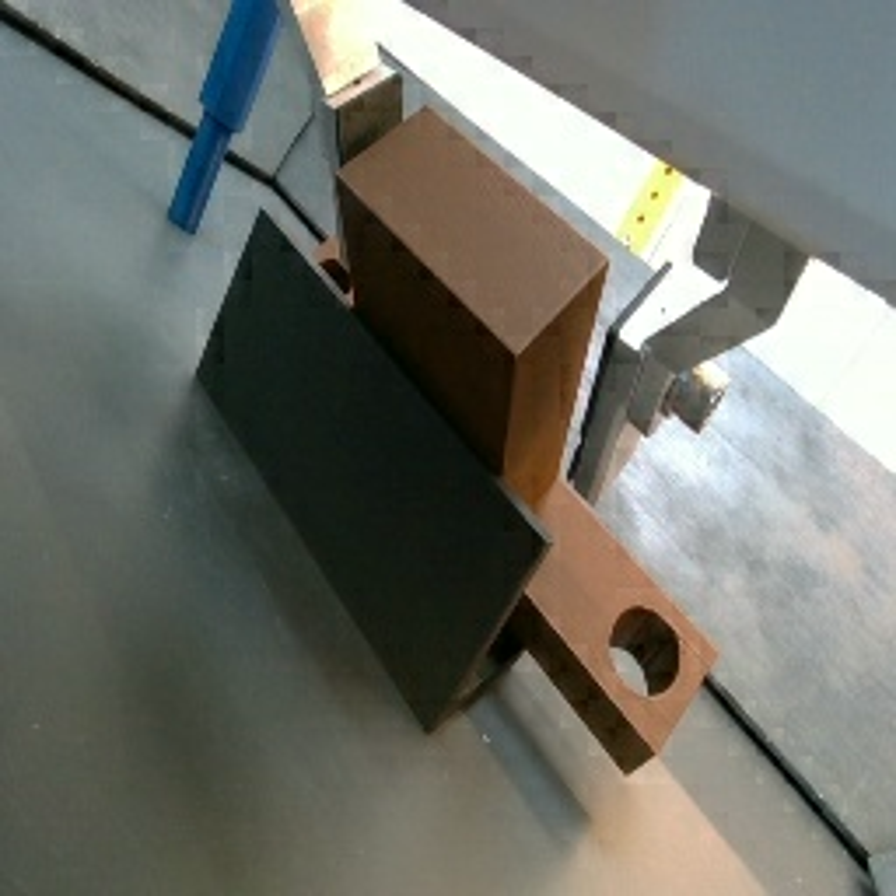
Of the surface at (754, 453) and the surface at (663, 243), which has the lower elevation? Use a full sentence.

The one that's lower is the surface at (754, 453).

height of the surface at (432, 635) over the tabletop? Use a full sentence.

Relative to the tabletop, the height of the surface at (432, 635) is 15 millimetres.

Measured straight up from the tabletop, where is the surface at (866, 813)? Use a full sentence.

Measured up from the tabletop, the surface at (866, 813) is at 15 millimetres.

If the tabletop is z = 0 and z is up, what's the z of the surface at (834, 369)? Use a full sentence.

The surface at (834, 369) is 189 millimetres above the tabletop.

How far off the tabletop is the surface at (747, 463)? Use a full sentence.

Measured up from the tabletop, the surface at (747, 463) is at 90 millimetres.

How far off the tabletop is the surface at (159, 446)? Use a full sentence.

Measured up from the tabletop, the surface at (159, 446) is at 0 millimetres.

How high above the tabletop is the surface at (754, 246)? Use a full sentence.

The surface at (754, 246) is 112 millimetres above the tabletop.

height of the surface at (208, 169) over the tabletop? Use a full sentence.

Relative to the tabletop, the height of the surface at (208, 169) is 26 millimetres.

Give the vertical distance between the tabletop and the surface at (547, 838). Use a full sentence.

The surface at (547, 838) is 0 millimetres above the tabletop.

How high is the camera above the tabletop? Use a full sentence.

The camera is 81 millimetres above the tabletop.

